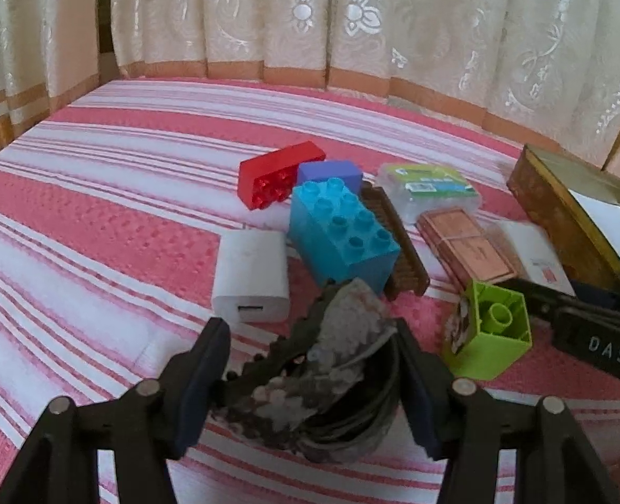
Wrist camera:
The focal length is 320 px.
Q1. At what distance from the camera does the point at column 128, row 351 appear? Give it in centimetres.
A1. approx. 13.5 centimetres

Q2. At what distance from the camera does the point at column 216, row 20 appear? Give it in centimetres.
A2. approx. 37.1 centimetres

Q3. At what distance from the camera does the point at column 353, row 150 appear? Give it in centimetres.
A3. approx. 30.3 centimetres

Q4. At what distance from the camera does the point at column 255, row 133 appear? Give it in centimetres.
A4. approx. 30.7 centimetres

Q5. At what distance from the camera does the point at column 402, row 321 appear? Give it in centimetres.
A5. approx. 10.5 centimetres

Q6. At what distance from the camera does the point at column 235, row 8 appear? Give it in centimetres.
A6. approx. 35.7 centimetres

